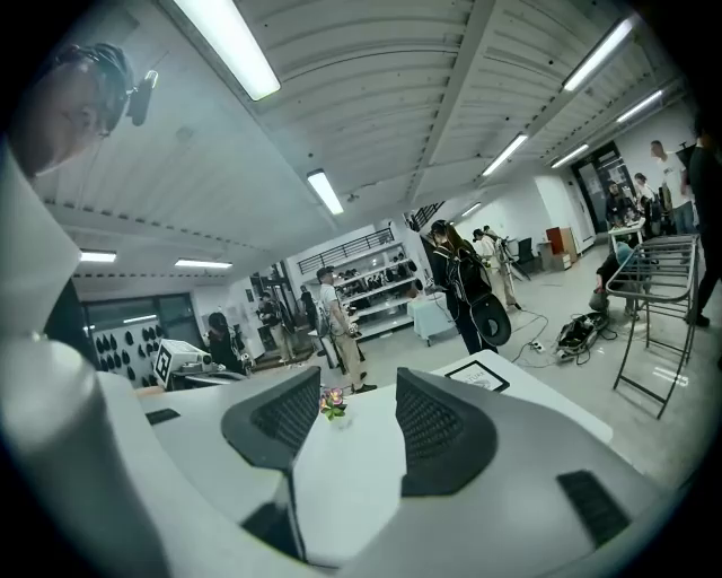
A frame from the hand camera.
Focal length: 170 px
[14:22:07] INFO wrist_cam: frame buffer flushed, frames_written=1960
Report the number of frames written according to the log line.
The log line says 1960 frames were written.
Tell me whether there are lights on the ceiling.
Yes, several are lit.
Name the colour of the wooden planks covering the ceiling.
The ceiling isn't wooden planks; it's pale ribbed panels.
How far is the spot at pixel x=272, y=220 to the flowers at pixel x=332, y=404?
approx. 3.37 m
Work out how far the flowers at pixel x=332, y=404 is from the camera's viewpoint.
approx. 0.51 m
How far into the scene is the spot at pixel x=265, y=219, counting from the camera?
approx. 2.80 m
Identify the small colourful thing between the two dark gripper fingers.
It is a small bunch of flowers with green leaves.
